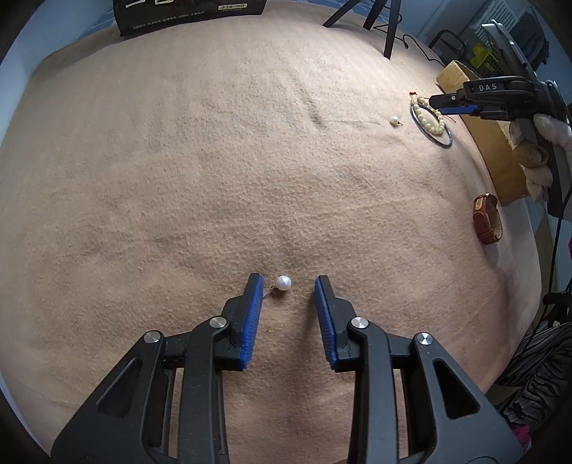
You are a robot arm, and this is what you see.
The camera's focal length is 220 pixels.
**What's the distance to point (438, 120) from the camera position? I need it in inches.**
8.7 inches

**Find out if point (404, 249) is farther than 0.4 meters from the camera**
No

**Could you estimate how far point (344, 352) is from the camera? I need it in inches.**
2.5 inches

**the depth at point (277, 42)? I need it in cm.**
20.1 centimeters

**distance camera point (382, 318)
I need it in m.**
0.129 meters

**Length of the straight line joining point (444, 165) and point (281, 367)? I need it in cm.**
24.9 centimeters

